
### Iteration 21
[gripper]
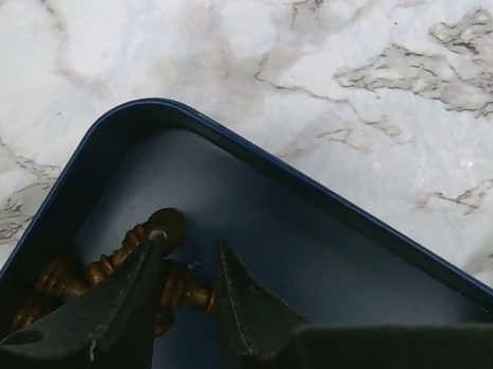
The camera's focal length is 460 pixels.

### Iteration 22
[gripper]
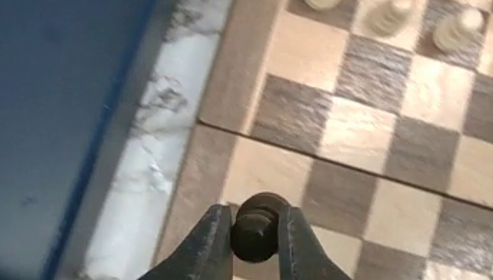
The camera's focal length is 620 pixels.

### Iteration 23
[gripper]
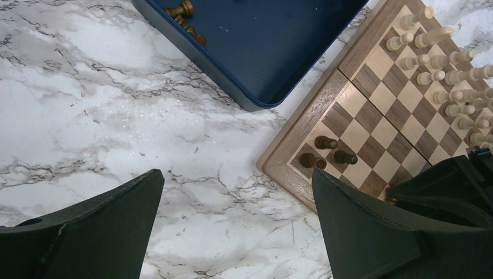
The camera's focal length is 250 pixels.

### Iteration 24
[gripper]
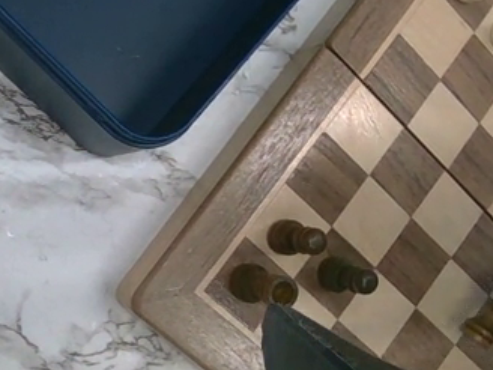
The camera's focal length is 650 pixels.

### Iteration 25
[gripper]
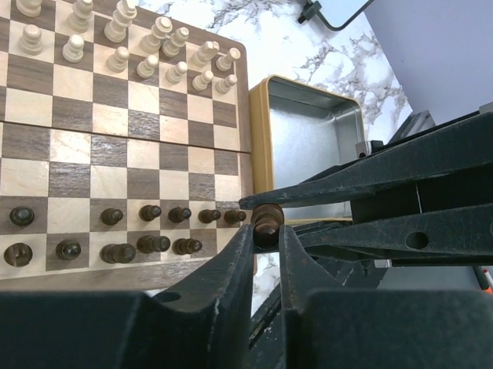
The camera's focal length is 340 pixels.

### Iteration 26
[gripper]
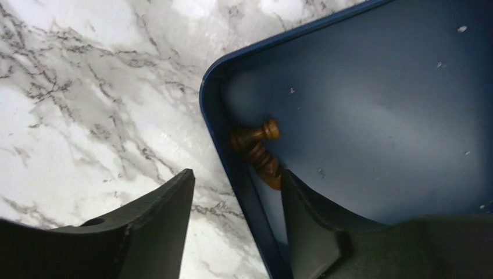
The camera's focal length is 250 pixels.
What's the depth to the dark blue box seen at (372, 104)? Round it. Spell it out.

seven inches

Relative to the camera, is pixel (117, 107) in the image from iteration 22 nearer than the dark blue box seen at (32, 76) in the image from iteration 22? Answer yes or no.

yes

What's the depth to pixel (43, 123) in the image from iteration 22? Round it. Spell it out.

eleven inches

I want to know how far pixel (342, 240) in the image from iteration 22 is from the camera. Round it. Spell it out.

eleven inches

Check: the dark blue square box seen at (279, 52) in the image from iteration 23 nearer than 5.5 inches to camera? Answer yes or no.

no

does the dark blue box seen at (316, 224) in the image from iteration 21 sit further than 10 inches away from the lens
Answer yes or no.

no

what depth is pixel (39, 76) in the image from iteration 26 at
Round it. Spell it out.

seven inches

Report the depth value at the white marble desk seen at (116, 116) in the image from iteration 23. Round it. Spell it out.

ten inches

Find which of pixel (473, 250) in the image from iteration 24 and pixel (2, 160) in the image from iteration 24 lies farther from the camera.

pixel (473, 250) in the image from iteration 24

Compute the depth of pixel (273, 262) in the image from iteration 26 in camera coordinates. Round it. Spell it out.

seven inches

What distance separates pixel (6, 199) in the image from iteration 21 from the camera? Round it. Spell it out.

seven inches

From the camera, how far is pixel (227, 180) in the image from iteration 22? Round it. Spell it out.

eleven inches

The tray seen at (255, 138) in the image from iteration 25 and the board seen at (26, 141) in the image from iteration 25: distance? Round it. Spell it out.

nine inches

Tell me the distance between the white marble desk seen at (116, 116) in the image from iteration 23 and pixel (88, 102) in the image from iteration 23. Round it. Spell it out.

one inch

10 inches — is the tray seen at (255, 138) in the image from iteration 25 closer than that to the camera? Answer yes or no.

no

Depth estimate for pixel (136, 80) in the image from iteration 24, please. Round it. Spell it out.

eleven inches

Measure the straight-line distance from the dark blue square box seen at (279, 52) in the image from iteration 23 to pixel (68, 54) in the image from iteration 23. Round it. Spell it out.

eight inches

